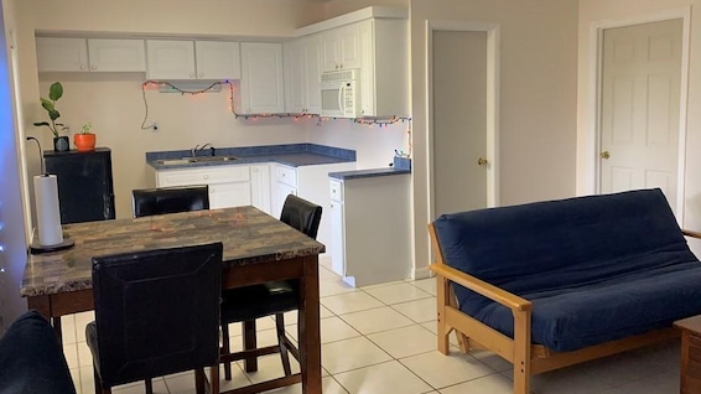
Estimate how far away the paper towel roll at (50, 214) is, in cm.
252.1
